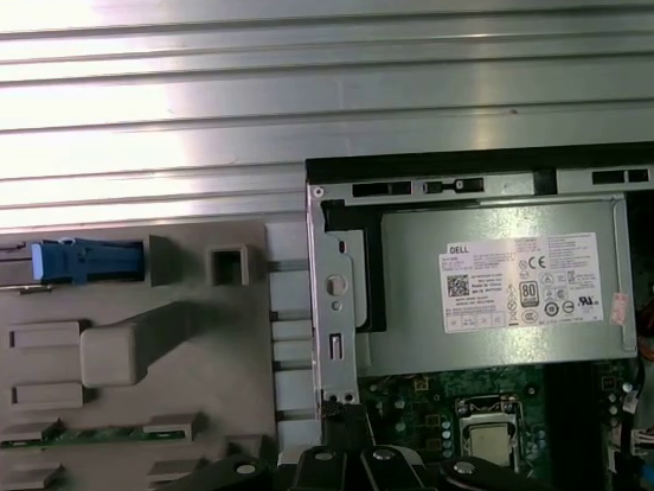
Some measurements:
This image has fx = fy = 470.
Estimate the distance between the camera and the disk at x=85, y=261. Use inches. A rough figure will do.
Answer: approx. 10 inches
Find the depth of the stand at x=128, y=352. Use inches. A rough figure will do.
Answer: approx. 9 inches
Distance between point x=305, y=38 and point x=568, y=281 please
Use inches. A rough figure will do.
Answer: approx. 11 inches
How far from the camera would you say point x=281, y=40 is? Use inches. A rough figure will do.
Answer: approx. 15 inches
